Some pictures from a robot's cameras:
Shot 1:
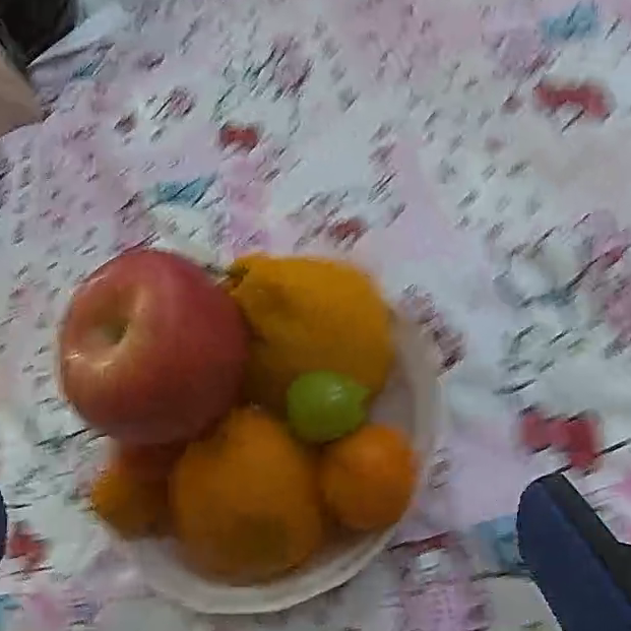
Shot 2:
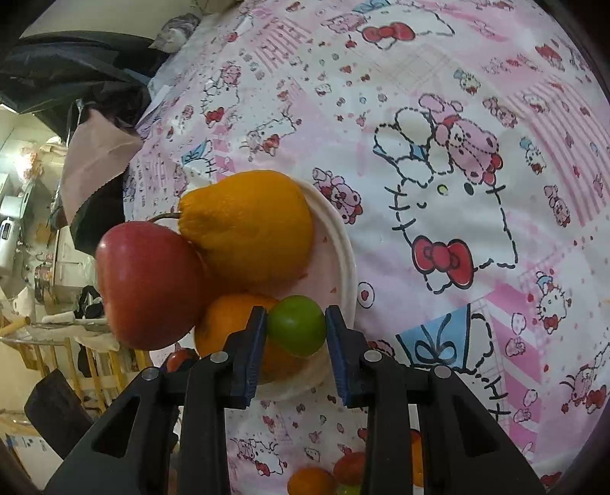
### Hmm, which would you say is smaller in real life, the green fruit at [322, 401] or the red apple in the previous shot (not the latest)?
green fruit

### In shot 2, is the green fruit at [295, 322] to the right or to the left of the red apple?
right

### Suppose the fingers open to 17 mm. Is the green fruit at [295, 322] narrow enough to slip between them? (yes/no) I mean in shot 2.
No

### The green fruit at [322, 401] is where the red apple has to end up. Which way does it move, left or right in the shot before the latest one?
right

